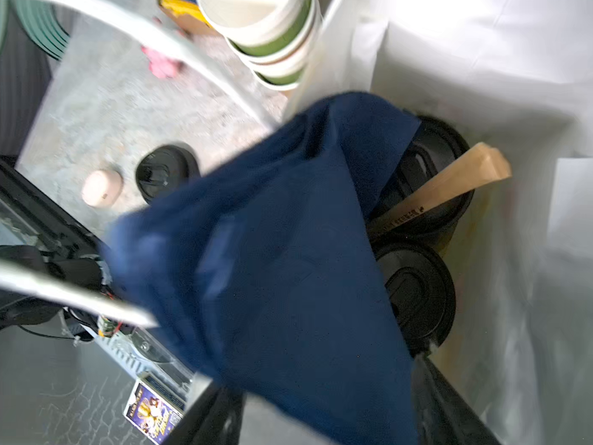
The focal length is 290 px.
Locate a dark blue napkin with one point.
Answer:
(282, 269)

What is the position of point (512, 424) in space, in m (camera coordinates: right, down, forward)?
(0.087, 0.076, 0.109)

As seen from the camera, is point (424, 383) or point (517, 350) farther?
point (517, 350)

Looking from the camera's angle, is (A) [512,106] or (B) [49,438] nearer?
(A) [512,106]

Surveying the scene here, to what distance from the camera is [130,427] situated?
47.2cm

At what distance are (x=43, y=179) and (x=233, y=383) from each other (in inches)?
25.03

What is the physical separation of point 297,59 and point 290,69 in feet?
0.035

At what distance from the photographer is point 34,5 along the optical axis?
518 mm

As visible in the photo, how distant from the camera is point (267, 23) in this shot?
0.210 meters

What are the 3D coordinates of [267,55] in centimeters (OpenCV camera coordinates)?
(-2.3, -13.4, 24.3)

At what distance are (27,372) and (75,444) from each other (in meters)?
0.143

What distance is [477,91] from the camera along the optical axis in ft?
0.450

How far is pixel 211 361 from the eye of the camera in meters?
0.074

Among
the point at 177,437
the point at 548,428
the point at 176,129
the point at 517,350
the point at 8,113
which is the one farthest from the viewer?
the point at 8,113

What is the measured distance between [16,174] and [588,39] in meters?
0.765

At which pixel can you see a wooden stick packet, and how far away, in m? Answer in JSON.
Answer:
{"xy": [442, 185], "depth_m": 0.125}

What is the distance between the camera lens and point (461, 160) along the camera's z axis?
0.366 ft

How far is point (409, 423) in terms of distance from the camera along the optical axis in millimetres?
83

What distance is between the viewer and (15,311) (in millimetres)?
367
